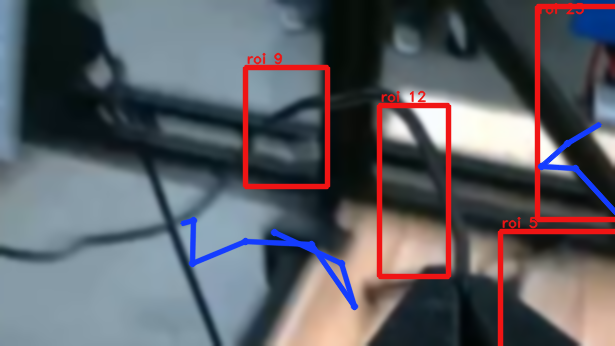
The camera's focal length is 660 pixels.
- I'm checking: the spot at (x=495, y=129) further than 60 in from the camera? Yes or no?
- no
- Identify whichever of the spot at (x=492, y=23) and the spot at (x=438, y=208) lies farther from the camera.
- the spot at (x=438, y=208)
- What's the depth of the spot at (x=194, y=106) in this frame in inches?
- 22.9 in
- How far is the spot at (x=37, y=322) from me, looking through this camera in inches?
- 54.6 in
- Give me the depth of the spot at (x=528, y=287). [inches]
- 16.9 in
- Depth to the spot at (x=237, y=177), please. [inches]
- 20.7 in
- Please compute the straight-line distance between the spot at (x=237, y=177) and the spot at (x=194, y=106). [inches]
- 3.6 in
